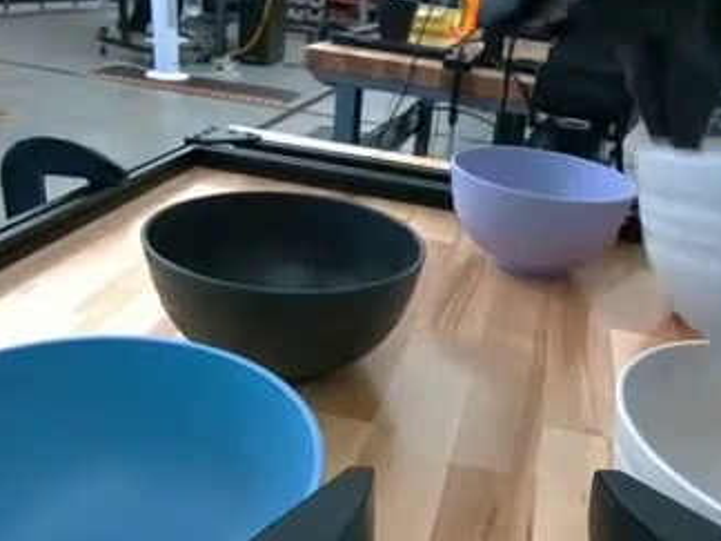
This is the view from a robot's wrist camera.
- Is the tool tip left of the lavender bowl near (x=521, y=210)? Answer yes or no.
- yes
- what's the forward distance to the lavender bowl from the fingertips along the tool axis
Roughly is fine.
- 43 cm
